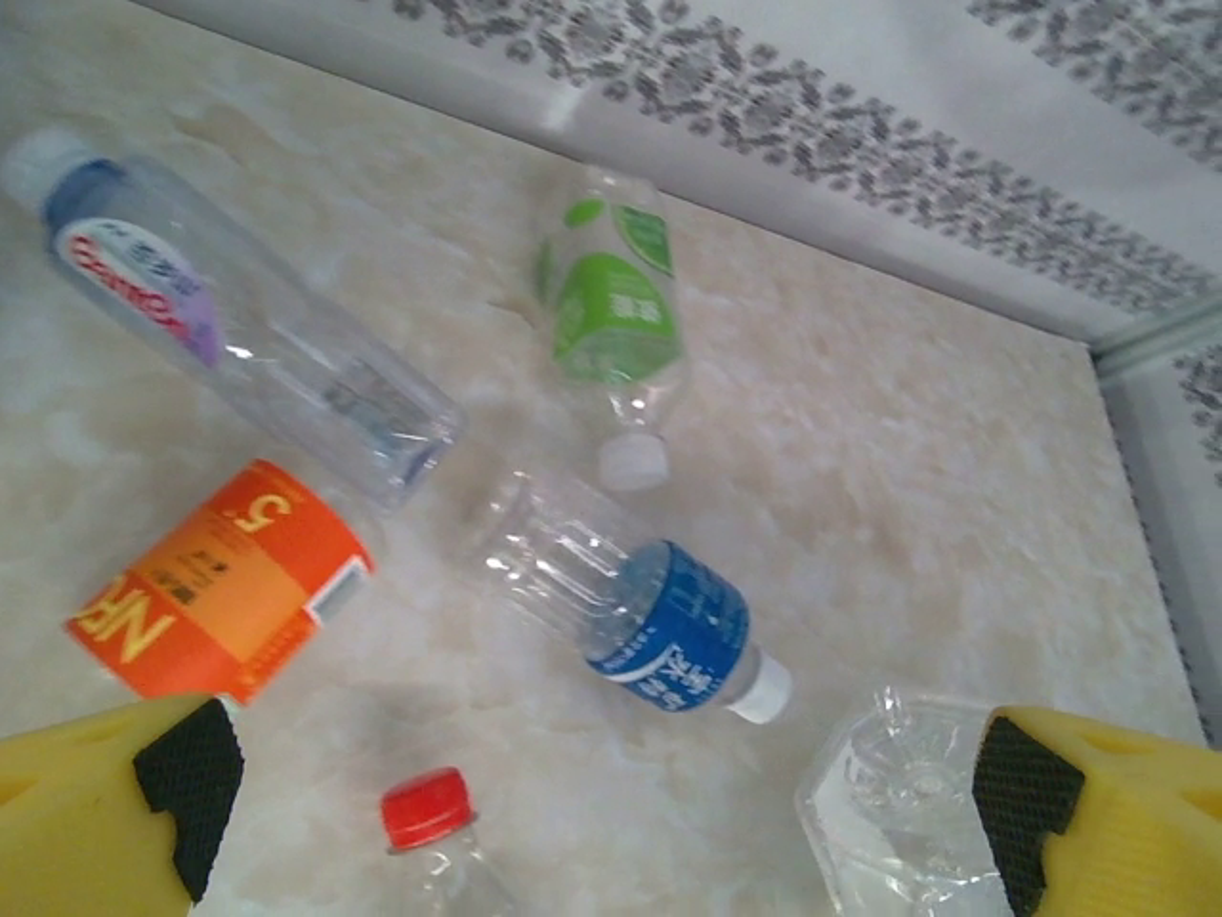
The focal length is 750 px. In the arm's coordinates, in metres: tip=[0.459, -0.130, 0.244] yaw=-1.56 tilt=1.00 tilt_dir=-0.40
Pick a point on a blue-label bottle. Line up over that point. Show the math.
Blue-label bottle: at (650, 623)
Spot straight below the gripper: (278, 777)
Offset right in the picture ≈ 0.118 m
Offset up in the picture ≈ 0.058 m
Picture right, in the arm's axes = (cos(yaw), sin(yaw)) = (cos(-1.56), sin(-1.56)) = (0.011, -1.000)
Picture up, in the arm's axes = (-sin(yaw), cos(yaw)) = (1.000, 0.011)
Move = offset right * picture right + offset up * picture up = 0.118 * (0.011, -1.000) + 0.058 * (1.000, 0.011) = (0.059, -0.117) m
Goal = tip + move = (0.459, -0.130) + (0.059, -0.117) = (0.518, -0.247) m
Length of the move = sqrt(0.059^2 + (-0.117)^2) = 0.131 m
Lined up before moving (within 0.02 m)? 0.131 >= 0.02, so no
